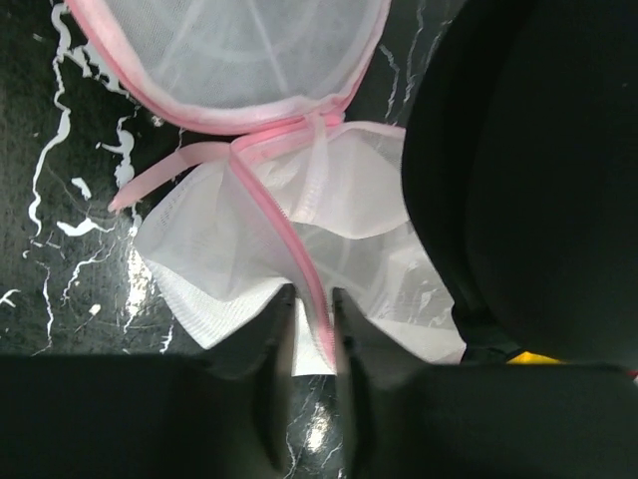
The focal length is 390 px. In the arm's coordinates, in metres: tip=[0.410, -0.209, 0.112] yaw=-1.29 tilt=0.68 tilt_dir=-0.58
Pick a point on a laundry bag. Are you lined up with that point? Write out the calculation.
Laundry bag: at (295, 202)
Spot straight below the gripper: (227, 211)
Offset right in the image ~ 0.018 m
Offset up in the image ~ 0.019 m
Image right, in the arm's axes = (cos(yaw), sin(yaw)) = (cos(-1.29), sin(-1.29)) = (0.277, -0.961)
Image up, in the arm's axes = (-sin(yaw), cos(yaw)) = (0.961, 0.277)
Move = offset right * image right + offset up * image up = 0.018 * (0.277, -0.961) + 0.019 * (0.961, 0.277) = (0.023, -0.012) m
Target = tip + move = (0.410, -0.209) + (0.023, -0.012) = (0.433, -0.221) m
Distance to move = sqrt(0.023**2 + (-0.012)**2) = 0.026 m
Lined up (within 0.02 m)? 0.026 >= 0.02, so no
